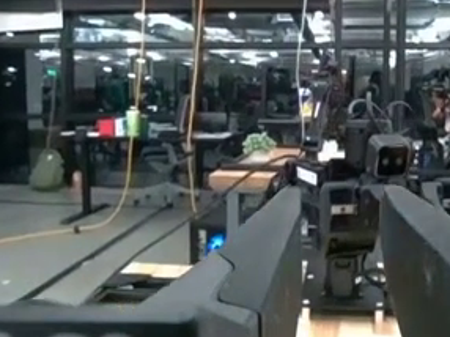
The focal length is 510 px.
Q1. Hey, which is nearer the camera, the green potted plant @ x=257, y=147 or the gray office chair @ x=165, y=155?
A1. the green potted plant

